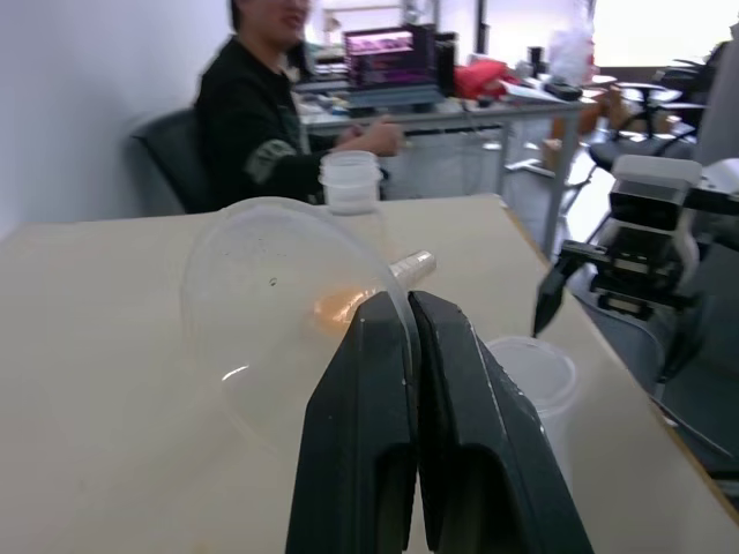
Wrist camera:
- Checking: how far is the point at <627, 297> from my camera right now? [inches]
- approximately 13 inches
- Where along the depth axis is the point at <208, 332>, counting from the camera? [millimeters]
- approximately 134 millimeters
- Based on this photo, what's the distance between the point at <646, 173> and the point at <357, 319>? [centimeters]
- approximately 30 centimeters
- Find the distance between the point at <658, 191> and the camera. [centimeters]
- approximately 29 centimeters
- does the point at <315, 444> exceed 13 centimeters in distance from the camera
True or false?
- false
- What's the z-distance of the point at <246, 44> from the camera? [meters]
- approximately 1.07 meters
